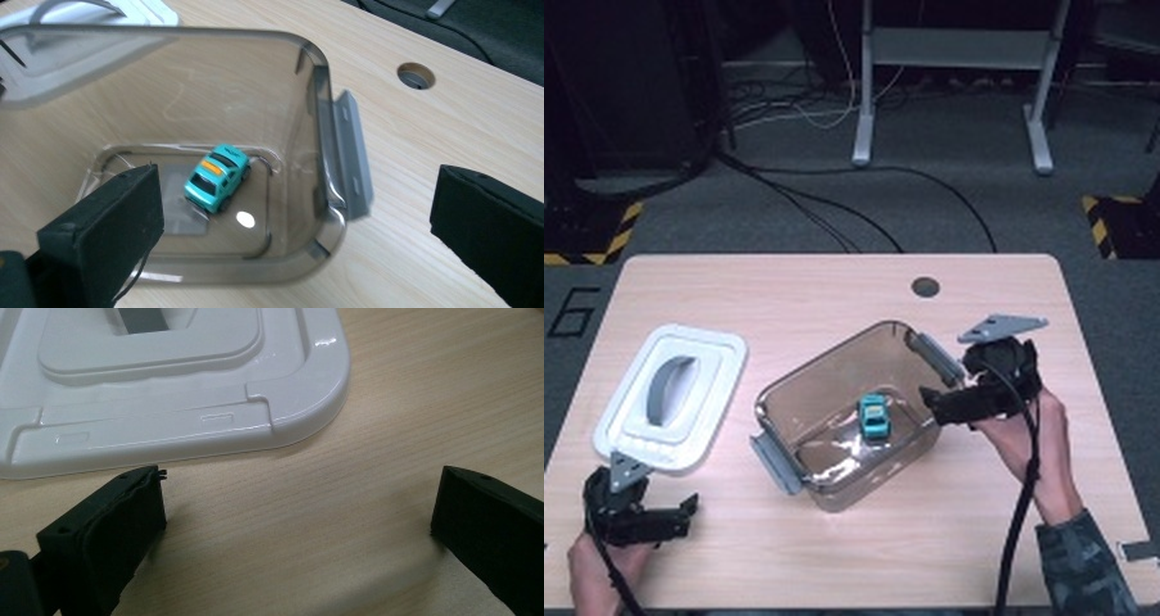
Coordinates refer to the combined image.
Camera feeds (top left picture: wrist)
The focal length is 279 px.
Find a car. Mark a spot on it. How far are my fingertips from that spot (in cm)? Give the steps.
Where the fingertips would meet: at (293, 175), depth ≈ 11.2 cm
Car: at (215, 177), depth ≈ 24.8 cm
Forward = object depth − fingertip depth = 24.8 − 11.2 = 13.6 cm
Right of the fingertips ≈ -5.8 cm
Down from the fingertips ≈ 1.2 cm
Total distance = √(forward² + right² + down²) = √(13.6² + (-5.8)² + 1.2²) = 14.8 cm
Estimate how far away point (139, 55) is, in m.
0.211
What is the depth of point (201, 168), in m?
0.252
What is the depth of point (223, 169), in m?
0.254
